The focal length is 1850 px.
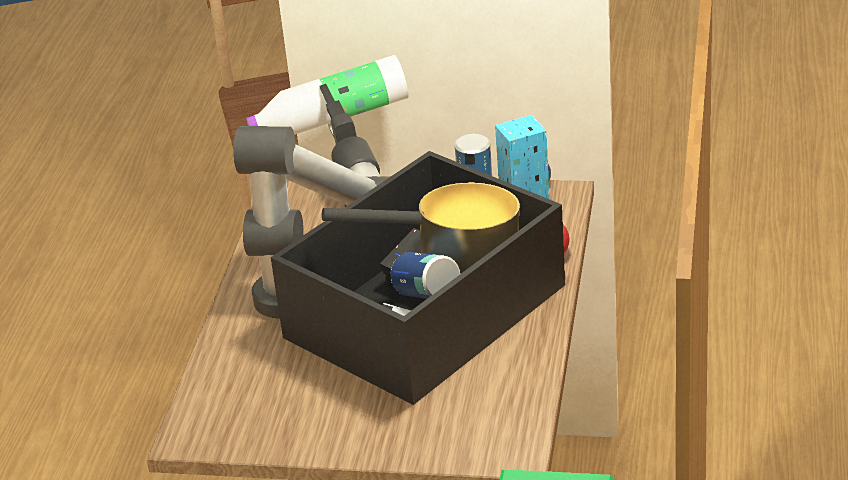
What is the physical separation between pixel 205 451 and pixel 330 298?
0.317 meters

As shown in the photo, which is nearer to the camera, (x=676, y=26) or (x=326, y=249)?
(x=326, y=249)

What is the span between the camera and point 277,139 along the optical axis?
10.008ft

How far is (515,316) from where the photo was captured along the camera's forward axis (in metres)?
3.131

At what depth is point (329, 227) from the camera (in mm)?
3135

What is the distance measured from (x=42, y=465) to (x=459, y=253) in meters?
1.616

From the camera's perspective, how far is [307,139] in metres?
3.869

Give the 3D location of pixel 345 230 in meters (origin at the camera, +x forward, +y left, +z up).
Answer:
(3.172, 0.135, 0.016)

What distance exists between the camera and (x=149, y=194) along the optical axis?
5.197 m

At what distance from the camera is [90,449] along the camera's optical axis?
431.3 centimetres

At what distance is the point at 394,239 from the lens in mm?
3288

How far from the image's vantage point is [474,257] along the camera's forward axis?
3.068 meters

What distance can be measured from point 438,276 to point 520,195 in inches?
9.80

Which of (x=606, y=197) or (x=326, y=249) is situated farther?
(x=606, y=197)

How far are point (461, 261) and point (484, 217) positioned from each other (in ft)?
0.533

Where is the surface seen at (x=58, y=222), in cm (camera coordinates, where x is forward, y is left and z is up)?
(511.5, 101.3, 4.9)

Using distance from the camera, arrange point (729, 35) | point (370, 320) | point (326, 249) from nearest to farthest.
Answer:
point (370, 320) → point (326, 249) → point (729, 35)
